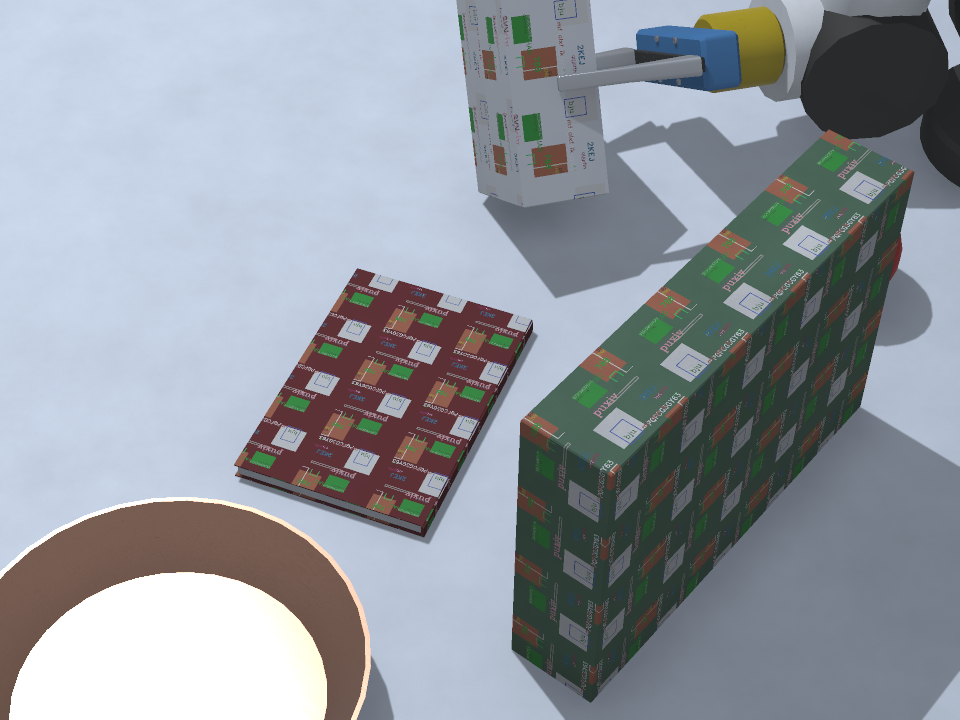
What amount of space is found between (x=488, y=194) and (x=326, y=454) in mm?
259

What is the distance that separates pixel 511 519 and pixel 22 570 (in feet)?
1.002

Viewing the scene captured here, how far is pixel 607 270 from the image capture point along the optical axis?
141.7 centimetres

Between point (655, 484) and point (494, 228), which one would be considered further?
point (494, 228)

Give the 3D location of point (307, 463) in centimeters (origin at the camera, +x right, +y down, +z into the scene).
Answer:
(-11.1, 6.7, 127.8)

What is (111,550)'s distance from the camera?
47.79 inches

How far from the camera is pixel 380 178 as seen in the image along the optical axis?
1.480m

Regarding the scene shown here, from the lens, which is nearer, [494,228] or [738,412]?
[738,412]

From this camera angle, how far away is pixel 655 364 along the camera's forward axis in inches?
42.00

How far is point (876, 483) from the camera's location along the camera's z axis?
1287 millimetres

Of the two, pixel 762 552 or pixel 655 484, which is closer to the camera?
pixel 655 484

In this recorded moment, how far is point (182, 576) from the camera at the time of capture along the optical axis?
1.225 m

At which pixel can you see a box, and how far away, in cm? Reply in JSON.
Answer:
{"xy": [700, 412], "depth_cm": 107.6}

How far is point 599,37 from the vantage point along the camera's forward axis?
1597 millimetres

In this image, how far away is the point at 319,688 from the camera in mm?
1171

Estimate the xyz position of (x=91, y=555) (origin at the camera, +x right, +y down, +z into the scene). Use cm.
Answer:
(-23.8, 12.0, 120.9)

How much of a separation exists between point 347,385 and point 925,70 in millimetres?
481

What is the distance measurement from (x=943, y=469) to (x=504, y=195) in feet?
1.176
